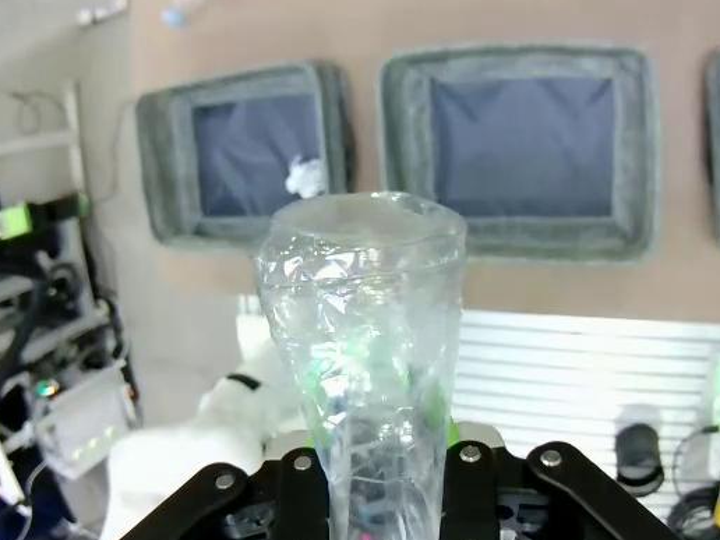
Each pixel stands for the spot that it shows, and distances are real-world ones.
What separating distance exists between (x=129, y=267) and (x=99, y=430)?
85.4cm

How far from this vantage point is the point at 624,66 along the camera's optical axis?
0.458 m

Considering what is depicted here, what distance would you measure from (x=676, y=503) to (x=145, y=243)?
200.3cm

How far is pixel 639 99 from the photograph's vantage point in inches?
18.10

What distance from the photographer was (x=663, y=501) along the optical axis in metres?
0.721

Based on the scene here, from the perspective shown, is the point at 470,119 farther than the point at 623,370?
No

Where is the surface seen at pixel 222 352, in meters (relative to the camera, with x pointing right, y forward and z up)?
(-0.551, 1.990, -0.329)

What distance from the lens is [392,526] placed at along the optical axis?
9.4 cm

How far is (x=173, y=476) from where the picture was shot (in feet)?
1.906

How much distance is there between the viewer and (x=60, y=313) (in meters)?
2.013

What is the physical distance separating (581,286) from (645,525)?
1.748ft

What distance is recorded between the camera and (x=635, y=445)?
69.0cm

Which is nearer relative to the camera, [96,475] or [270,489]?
[270,489]

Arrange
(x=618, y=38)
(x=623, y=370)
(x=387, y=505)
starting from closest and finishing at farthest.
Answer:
(x=387, y=505)
(x=618, y=38)
(x=623, y=370)

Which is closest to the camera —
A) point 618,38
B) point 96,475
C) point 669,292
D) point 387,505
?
point 387,505

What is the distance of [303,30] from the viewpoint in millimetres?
601

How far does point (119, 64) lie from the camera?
1814 millimetres

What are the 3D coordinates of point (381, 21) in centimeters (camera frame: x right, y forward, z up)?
(2.5, 56.3, 29.6)

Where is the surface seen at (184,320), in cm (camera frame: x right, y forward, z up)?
(-72.3, 203.0, -20.7)

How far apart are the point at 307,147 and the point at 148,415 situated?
2.135 meters

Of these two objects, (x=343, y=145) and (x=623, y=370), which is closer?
(x=343, y=145)

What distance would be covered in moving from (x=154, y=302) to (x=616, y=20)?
6.651 ft

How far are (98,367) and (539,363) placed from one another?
7.036 ft
